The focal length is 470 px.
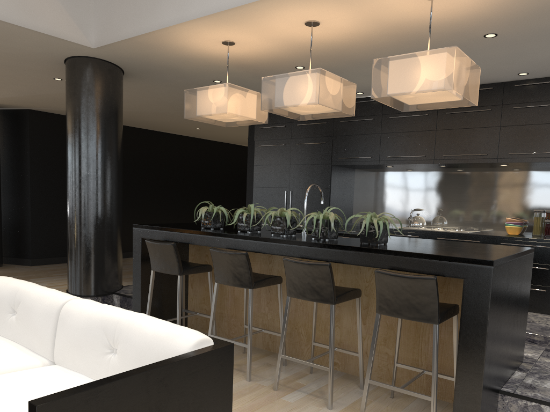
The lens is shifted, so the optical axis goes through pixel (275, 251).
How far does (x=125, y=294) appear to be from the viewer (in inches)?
209

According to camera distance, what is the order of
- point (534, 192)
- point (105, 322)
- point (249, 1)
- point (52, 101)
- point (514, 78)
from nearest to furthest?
1. point (105, 322)
2. point (249, 1)
3. point (514, 78)
4. point (534, 192)
5. point (52, 101)

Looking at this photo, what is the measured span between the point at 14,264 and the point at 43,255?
522mm

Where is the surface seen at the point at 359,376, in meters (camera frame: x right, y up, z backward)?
(0.61, -0.90, -3.43)

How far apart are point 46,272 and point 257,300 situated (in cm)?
505

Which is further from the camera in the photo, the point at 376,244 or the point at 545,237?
the point at 545,237

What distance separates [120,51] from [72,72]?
65cm

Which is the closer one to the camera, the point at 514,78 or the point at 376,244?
the point at 376,244

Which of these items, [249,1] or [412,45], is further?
[412,45]

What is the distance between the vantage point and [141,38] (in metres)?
4.25

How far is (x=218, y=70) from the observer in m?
5.23

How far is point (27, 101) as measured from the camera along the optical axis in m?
7.46

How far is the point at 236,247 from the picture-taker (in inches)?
142

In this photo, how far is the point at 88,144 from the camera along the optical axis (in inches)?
197

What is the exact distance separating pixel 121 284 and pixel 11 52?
2704 mm

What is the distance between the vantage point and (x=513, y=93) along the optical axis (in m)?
5.16

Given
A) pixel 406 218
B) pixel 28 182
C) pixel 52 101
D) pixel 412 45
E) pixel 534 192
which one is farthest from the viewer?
pixel 28 182

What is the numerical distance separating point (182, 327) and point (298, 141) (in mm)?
5350

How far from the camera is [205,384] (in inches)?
72.4

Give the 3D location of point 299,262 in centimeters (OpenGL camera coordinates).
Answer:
(16, -7, -310)

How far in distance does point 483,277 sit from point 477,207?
395 centimetres

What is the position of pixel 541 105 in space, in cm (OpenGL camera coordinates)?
(280, 153, -499)

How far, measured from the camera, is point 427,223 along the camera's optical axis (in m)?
6.53
